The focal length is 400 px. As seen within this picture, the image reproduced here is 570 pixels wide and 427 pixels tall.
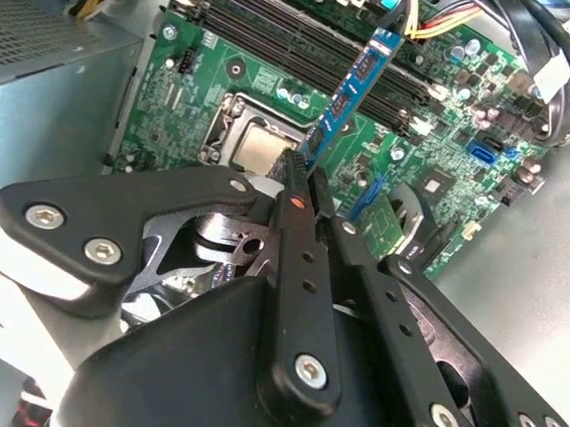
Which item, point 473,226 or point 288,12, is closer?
point 288,12

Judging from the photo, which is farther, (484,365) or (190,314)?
(484,365)

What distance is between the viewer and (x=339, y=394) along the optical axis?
66mm

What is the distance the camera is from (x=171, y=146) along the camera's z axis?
0.262 m

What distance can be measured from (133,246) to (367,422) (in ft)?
0.176

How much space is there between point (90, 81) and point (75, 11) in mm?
54

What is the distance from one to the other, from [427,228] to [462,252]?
10.4 cm

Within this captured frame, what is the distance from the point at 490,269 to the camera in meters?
0.262

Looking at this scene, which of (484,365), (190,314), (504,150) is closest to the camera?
(190,314)

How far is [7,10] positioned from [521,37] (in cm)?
22.2

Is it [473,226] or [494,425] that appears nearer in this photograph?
[494,425]

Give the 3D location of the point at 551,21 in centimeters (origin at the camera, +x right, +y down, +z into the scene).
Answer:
(10.8, -7.8, 16.2)

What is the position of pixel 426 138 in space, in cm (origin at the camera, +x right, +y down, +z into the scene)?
(8.9, -4.7, 25.2)

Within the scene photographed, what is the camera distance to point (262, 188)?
13.7 centimetres

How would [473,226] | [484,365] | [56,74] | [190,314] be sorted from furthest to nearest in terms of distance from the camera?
[473,226] > [56,74] > [484,365] > [190,314]

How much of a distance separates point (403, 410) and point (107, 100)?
22.4 cm

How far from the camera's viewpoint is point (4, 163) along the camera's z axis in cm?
14.7

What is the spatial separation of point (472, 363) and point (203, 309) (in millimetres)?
67

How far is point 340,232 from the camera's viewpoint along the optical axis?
0.130m

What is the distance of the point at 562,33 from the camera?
0.164m

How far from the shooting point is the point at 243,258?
11.9cm

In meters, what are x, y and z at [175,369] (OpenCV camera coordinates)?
(-0.017, 0.025, 0.063)

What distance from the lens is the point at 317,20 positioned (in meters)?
0.195
